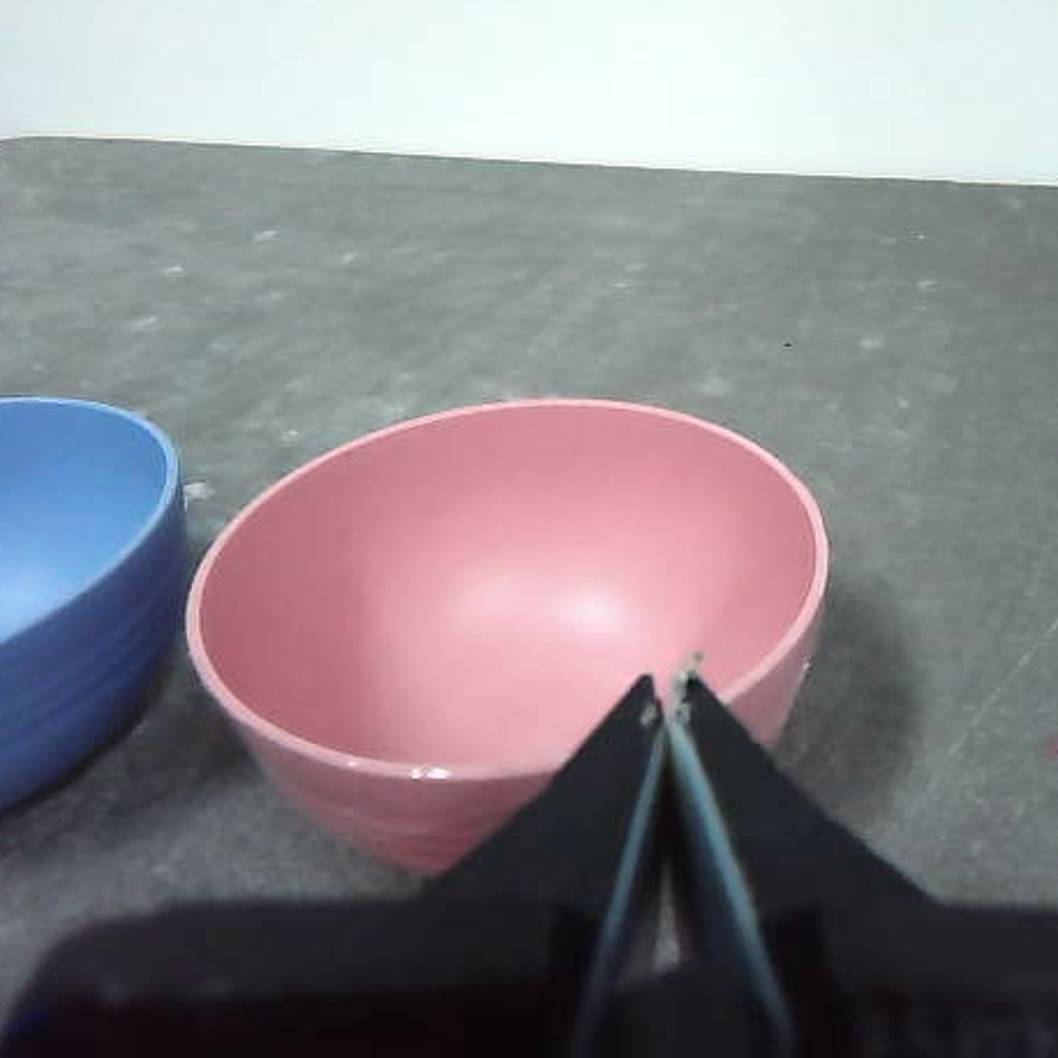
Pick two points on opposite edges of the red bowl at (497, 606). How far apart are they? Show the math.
Actual size ≈ 14.2 cm
Edge pixels: (232, 719), (812, 495)
Size in the image = √((812 - 232)² + (719 - 495)²) = 622 px
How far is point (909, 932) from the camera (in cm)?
5.7
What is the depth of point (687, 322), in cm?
54.7
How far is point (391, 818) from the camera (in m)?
0.20
